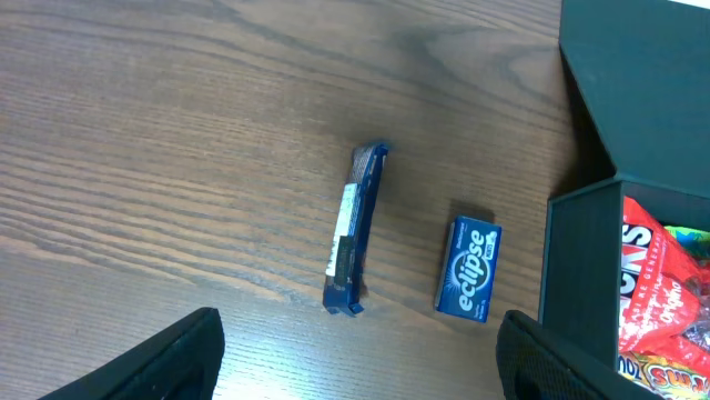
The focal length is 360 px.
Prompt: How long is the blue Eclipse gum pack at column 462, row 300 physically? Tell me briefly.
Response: About 7.5 cm.

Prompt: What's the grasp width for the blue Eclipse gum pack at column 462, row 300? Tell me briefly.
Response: 4.0 cm or so.

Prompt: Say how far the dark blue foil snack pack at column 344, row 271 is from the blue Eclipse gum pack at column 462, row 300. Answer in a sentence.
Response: It's about 9.2 cm.

